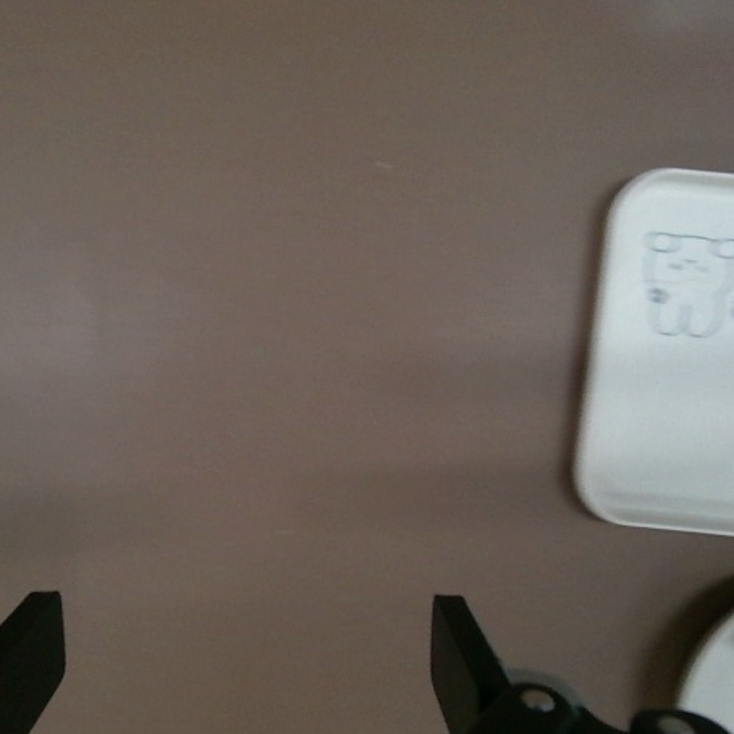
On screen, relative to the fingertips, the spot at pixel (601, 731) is lower.
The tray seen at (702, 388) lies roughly 0.364 meters from the fingertips.
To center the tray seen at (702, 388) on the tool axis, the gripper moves 0.274 meters to the right and 0.046 meters up.
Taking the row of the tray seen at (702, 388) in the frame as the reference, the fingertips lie below it.
